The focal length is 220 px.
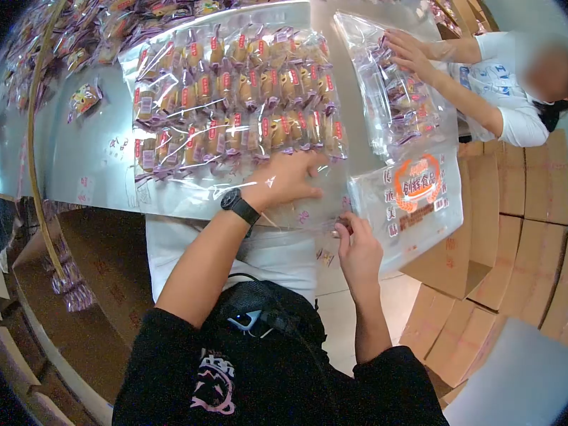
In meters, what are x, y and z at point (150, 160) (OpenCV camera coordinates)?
(-0.192, -0.074, 0.266)

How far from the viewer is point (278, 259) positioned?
48.1 cm

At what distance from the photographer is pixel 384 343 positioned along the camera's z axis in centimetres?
33.8

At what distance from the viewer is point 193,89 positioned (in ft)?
0.871

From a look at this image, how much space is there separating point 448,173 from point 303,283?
0.490m

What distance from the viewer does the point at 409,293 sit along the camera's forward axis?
1.370m

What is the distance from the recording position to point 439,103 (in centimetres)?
45.5

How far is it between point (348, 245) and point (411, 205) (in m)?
0.208

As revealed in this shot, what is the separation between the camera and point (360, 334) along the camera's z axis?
1.194 feet

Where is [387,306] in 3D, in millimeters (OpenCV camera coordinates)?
(808, 746, 1473)

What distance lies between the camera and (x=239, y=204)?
28.0 centimetres

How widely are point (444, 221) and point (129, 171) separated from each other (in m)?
0.739

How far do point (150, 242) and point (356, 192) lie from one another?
1.559 feet

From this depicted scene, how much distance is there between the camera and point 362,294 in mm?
341

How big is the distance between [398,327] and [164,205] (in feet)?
6.067

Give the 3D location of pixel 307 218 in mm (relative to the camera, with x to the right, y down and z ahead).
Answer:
(41, 9, 390)

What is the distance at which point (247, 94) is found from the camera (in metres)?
0.292
